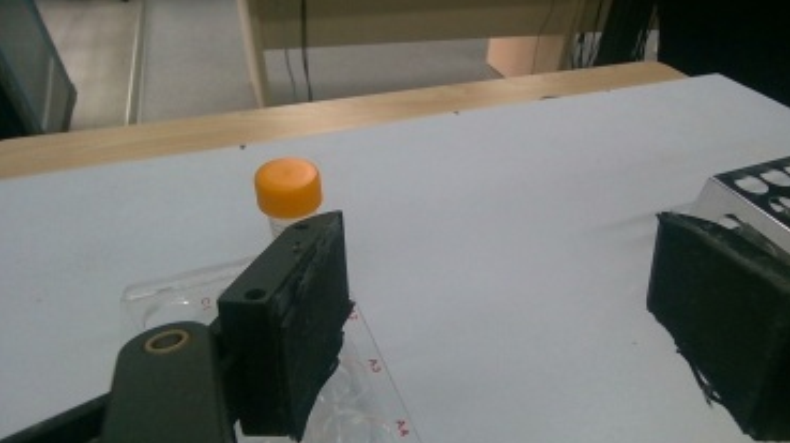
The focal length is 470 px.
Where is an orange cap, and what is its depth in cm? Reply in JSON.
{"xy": [290, 187], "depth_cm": 14.7}
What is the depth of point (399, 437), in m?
0.142
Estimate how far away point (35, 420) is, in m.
0.201
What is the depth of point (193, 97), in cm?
187.1
